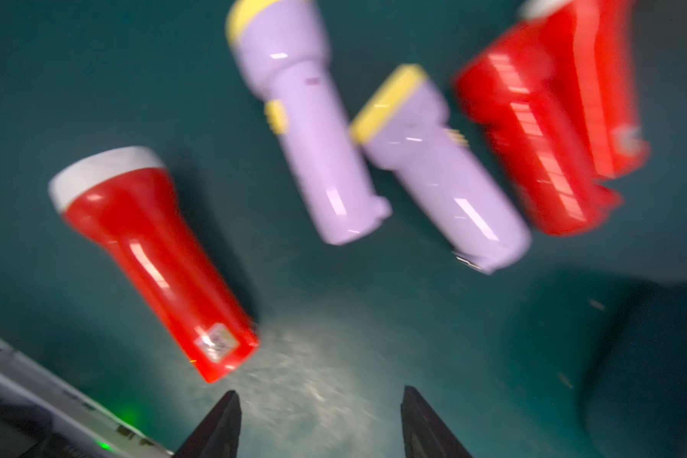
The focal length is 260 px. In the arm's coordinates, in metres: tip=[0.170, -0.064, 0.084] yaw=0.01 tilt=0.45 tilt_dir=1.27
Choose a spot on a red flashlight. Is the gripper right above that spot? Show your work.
Red flashlight: pixel (114, 197)
Going straight down, the gripper lands at: (303, 318)
Error right in the image ≈ -0.091 m
Error up in the image ≈ 0.070 m
Image right, in the arm's axes = (cos(yaw), sin(yaw)) = (cos(0.01), sin(0.01)) = (1.000, 0.010)
Image up, in the arm's axes = (-sin(yaw), cos(yaw)) = (-0.010, 1.000)
Move = error right * image right + error up * image up = -0.091 * (1.000, 0.010) + 0.070 * (-0.010, 1.000) = (-0.092, 0.069) m
Target = tip + move = (0.170, -0.064) + (-0.092, 0.069) = (0.078, 0.005) m
Length of the move = sqrt((-0.092)^2 + 0.069^2) = 0.115 m
Lined up (within 0.02 m)? 0.115 >= 0.02, so no
